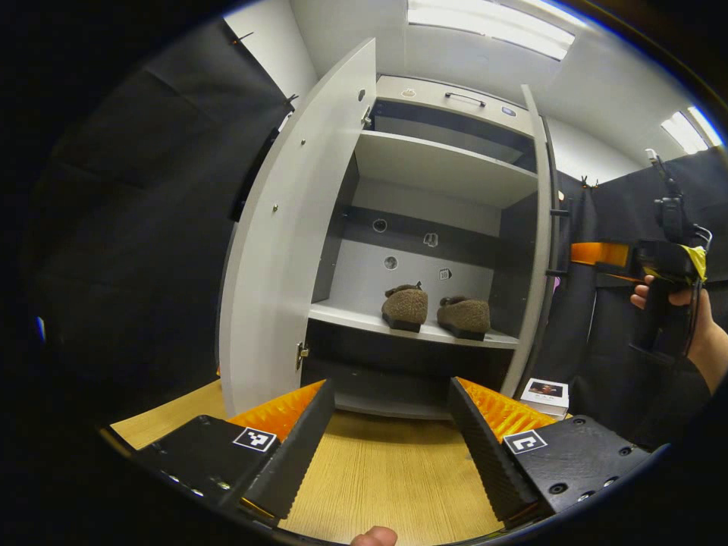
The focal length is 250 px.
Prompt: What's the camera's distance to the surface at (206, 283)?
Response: Approx. 85.1 centimeters.

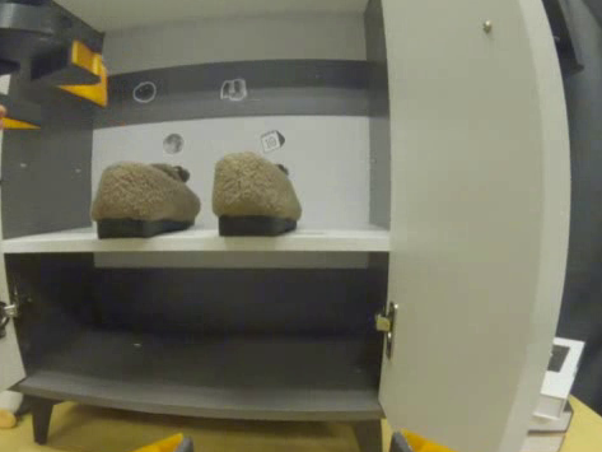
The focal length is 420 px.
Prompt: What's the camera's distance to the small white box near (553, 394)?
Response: Approx. 41.0 centimeters.

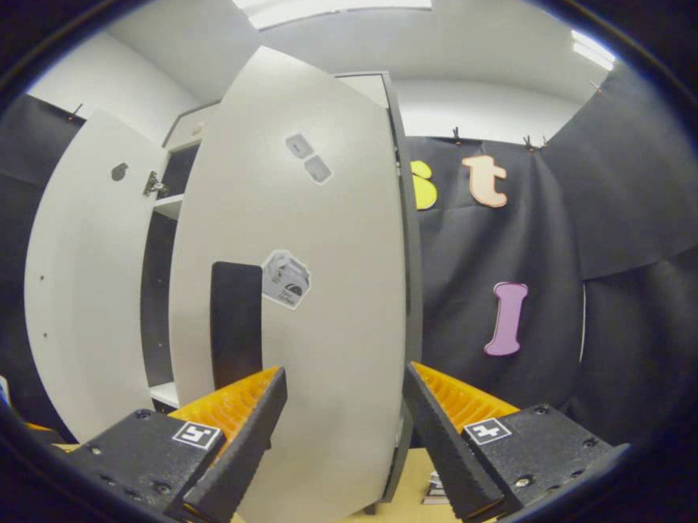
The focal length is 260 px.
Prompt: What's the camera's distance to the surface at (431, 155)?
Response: Approx. 97.6 centimeters.

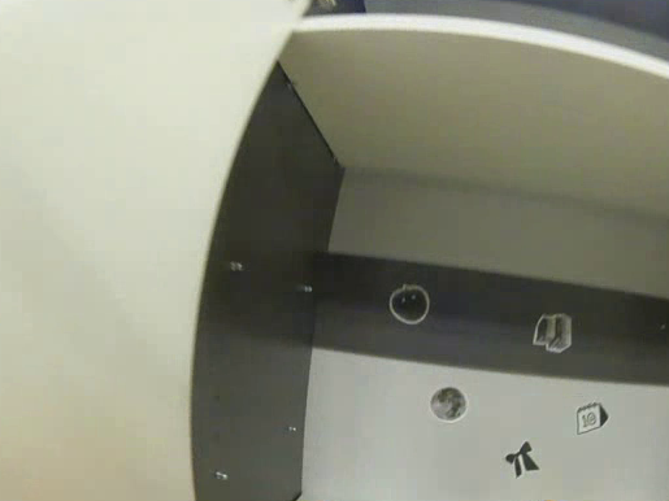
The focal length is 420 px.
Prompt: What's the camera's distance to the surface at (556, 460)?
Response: Approx. 34.0 centimeters.

